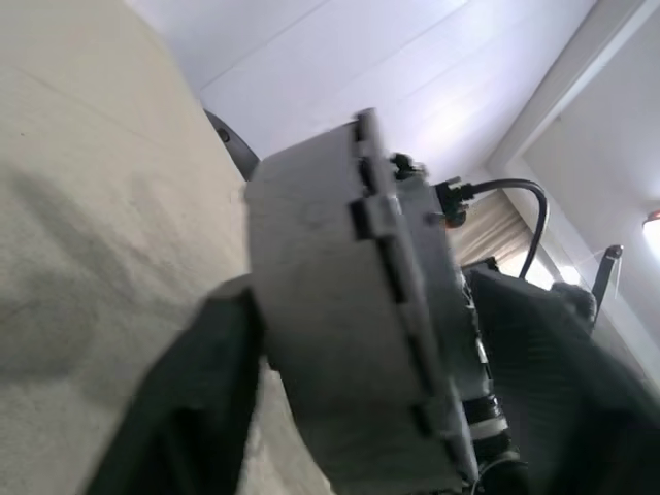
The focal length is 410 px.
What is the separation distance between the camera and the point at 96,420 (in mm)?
167

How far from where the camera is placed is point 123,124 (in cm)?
37.8

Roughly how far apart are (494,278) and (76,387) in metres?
0.170

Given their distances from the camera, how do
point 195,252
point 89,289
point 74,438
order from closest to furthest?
point 74,438
point 89,289
point 195,252

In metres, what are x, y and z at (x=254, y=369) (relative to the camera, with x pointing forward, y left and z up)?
(0.084, 0.016, -0.025)

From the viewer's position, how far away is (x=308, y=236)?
81mm

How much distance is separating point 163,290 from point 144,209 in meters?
0.082

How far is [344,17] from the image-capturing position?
0.948 m

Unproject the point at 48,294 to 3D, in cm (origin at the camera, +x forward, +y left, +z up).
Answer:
(18.3, 12.8, -2.0)

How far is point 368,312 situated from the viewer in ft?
0.253

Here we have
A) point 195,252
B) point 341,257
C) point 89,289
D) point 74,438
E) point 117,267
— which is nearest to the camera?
point 341,257

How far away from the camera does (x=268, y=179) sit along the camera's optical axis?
9.4 centimetres

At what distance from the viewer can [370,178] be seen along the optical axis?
0.294ft

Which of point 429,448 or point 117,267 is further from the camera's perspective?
point 117,267

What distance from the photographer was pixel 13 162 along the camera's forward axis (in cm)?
21.3

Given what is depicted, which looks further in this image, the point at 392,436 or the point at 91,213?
the point at 91,213

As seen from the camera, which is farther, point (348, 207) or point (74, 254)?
point (74, 254)

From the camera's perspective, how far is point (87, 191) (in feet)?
0.852

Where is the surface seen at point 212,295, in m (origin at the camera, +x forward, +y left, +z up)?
(0.087, 0.025, -0.010)

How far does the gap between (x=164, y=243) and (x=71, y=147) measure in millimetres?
91

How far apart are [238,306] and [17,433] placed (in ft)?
0.378

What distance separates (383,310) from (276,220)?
2.9cm

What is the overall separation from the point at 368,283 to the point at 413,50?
1.285 metres
